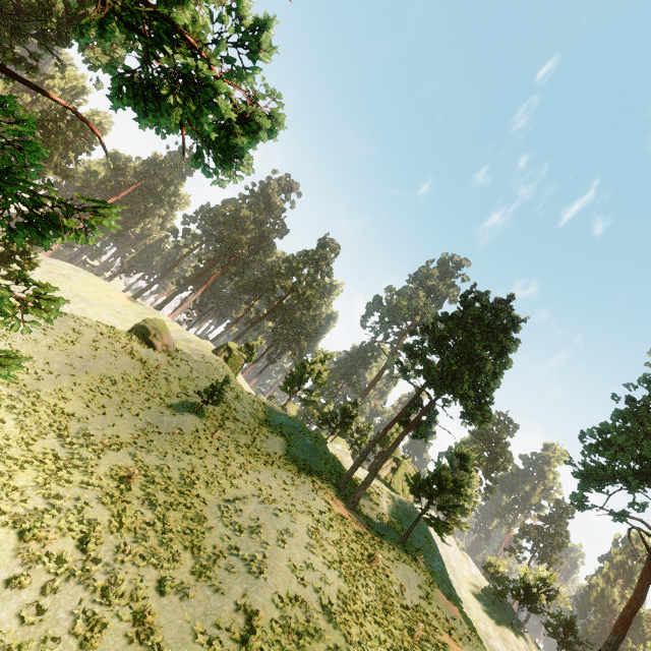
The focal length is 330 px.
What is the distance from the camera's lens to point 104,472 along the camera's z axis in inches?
605

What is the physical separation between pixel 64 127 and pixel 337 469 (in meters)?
55.4

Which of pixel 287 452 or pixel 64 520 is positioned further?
pixel 287 452

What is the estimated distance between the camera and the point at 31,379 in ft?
63.5

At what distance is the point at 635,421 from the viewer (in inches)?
1163

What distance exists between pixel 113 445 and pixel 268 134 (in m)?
18.5

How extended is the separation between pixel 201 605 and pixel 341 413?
27815 millimetres

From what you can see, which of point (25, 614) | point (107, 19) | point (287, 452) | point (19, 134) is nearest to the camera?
point (19, 134)

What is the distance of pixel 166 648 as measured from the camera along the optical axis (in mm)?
9438

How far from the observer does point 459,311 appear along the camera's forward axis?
101 ft

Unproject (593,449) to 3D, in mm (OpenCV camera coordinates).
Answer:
(23043, 10625, 27984)

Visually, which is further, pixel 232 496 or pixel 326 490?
pixel 326 490

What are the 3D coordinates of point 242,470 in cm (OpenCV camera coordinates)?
(-545, 953, 2141)

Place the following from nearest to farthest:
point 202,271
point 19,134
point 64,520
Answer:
point 19,134 < point 64,520 < point 202,271

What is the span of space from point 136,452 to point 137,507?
4762 mm

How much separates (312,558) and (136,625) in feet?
25.8

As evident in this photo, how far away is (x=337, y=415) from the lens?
124 ft

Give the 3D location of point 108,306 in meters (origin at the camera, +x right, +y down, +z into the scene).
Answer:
(-33.23, -2.88, 49.81)

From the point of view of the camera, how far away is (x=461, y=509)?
23.7m

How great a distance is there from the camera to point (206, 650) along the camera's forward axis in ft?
31.8

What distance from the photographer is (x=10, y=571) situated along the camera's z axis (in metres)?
9.37

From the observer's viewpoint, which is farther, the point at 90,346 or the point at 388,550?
the point at 90,346

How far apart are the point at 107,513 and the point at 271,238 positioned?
58921 mm
